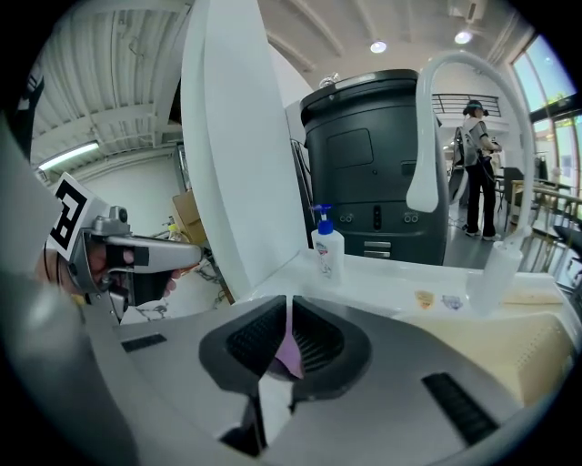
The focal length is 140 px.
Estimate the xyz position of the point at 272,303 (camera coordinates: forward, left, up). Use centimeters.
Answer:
(9.4, 1.5, -5.4)

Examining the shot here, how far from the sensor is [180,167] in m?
1.454

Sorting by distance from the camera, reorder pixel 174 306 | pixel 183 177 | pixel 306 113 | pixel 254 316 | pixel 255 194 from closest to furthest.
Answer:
1. pixel 254 316
2. pixel 255 194
3. pixel 174 306
4. pixel 306 113
5. pixel 183 177

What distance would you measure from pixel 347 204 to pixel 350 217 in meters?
0.049

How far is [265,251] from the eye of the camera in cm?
31.9

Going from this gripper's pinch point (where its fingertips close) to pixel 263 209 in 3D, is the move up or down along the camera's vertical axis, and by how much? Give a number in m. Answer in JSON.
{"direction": "up", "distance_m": 0.100}

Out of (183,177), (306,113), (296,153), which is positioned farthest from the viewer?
(183,177)

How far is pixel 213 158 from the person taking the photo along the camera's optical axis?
0.693 ft

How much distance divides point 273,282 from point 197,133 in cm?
37.6

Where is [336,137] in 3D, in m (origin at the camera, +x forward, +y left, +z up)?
(0.420, -0.157, 0.328)

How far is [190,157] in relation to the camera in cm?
29.2

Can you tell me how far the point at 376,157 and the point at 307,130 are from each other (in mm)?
301

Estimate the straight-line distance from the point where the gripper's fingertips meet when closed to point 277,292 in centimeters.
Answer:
18.9

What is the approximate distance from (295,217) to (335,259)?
0.616 feet

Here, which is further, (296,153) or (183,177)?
(183,177)

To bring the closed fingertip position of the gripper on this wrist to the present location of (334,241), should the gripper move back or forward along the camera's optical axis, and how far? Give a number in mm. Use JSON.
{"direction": "forward", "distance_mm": 136}

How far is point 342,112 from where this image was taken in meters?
0.372

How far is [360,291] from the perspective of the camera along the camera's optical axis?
0.238m

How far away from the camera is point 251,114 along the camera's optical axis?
0.840ft

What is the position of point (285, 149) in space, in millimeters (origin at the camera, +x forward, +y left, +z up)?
(350, 21, 225)

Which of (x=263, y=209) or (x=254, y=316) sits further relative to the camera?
(x=263, y=209)

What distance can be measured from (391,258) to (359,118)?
1.649 ft

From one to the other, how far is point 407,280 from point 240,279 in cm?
37.7

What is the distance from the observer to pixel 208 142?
8.03 inches

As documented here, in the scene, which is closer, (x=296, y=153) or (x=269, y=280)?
(x=269, y=280)

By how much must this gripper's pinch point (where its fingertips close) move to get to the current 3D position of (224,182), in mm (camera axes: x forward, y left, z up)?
(126, 120, 142)

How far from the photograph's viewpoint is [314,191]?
22.59 inches
